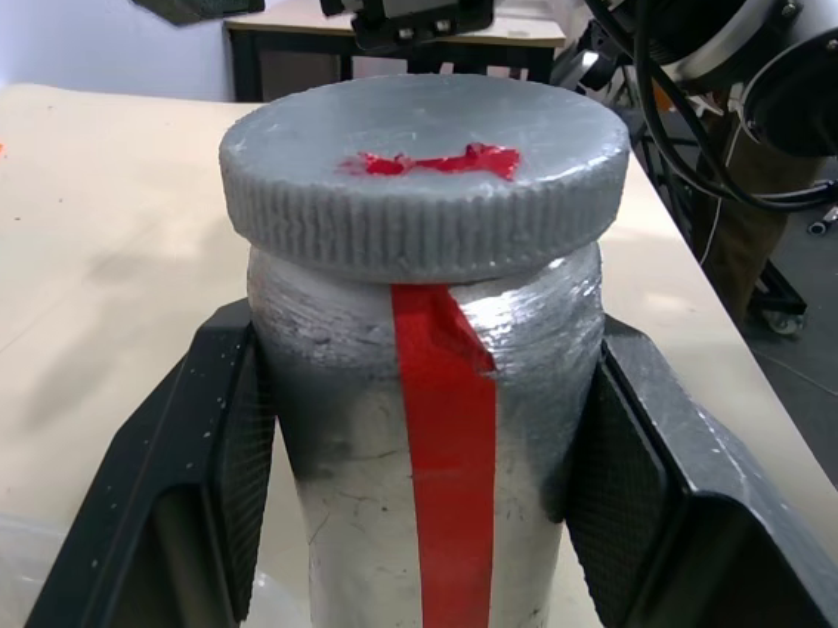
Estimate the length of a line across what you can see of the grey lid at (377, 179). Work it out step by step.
True span ≈ 4.4 cm
Edge pixels: (223, 179), (622, 179)
Span in pixels = 622 − 223 = 399 px
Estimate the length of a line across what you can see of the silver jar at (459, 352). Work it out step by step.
True span ≈ 4.0 cm
Edge pixels: (263, 352), (596, 352)
Span in pixels = 596 − 263 = 333 px
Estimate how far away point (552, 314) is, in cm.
6.4
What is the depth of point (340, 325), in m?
0.064
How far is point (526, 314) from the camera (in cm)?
6.2
